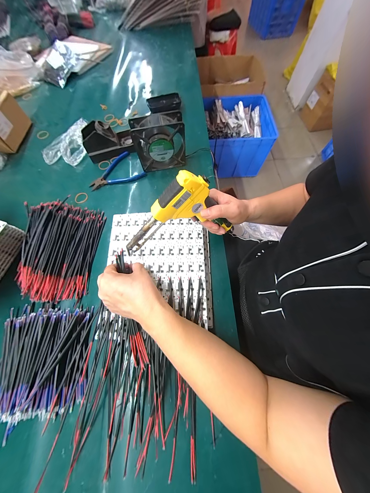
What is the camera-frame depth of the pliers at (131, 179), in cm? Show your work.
Edge pixels: (89, 186), (146, 174)
Real span across the line of sight: about 16.1 cm
Span in the image = sqrt((146 - 89)^2 + (186 - 174)^2) = 58 px
Focal length: about 160 px
Depth = focal length * real span / span in the image = 160 * 16.1 / 58 = 44.4 cm
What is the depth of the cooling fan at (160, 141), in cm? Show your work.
Edge pixels: (154, 113), (164, 169)
Real span across the line of sight: about 14.3 cm
Span in the image = sqrt((164 - 154)^2 + (169 - 113)^2) = 57 px
Depth = focal length * real span / span in the image = 160 * 14.3 / 57 = 40.1 cm
